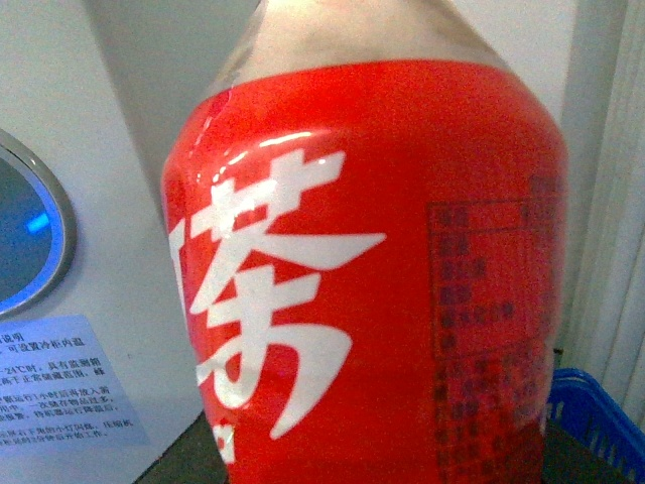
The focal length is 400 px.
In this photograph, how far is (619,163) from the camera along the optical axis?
1.648 feet

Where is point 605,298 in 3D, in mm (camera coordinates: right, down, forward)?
(395, 73, 556)

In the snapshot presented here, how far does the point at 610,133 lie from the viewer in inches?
20.17

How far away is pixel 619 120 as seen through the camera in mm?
495

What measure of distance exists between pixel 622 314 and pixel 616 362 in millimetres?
86

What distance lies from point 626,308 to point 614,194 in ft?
0.494

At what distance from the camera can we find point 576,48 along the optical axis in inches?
20.96

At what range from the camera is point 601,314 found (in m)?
0.573

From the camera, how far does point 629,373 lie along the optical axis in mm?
560

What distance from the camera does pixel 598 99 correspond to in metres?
0.523

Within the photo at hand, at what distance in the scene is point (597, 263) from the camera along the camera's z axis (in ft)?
1.862

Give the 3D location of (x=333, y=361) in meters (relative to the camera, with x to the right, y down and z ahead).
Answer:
(0.002, 0.023, 0.080)

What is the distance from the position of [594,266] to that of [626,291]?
60mm

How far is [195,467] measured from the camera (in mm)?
58

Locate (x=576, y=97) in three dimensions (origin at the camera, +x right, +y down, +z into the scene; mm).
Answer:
(354, -208, 553)
